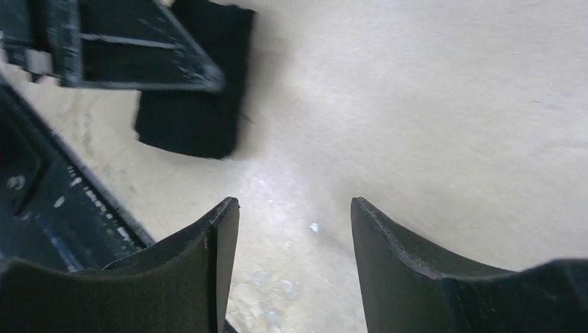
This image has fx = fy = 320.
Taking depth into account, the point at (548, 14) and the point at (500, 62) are 0.030 meters apart.
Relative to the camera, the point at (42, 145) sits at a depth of 0.317 meters.
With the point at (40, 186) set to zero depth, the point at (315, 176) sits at -0.107 meters.
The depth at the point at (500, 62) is 0.169 meters.
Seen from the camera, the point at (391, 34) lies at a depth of 0.192 meters.
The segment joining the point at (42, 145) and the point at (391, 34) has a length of 0.334 meters.
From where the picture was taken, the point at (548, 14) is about 0.161 meters away.
